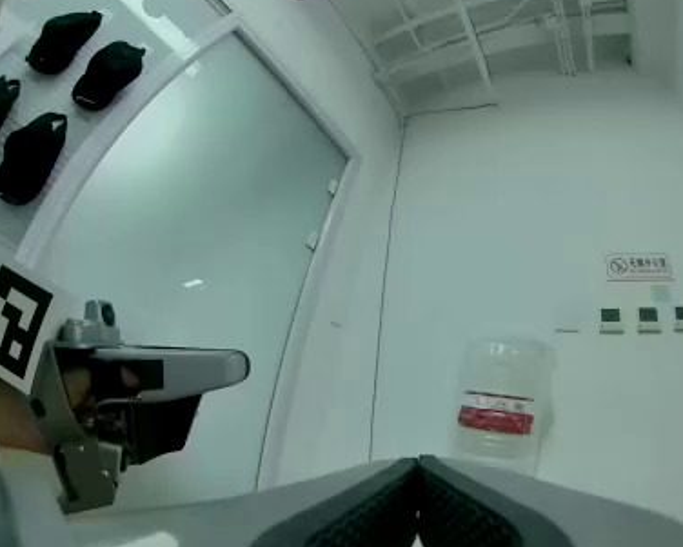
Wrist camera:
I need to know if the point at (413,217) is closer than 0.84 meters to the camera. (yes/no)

no

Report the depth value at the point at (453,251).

1.24 meters

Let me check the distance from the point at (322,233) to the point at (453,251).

0.66 meters

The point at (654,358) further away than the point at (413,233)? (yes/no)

no

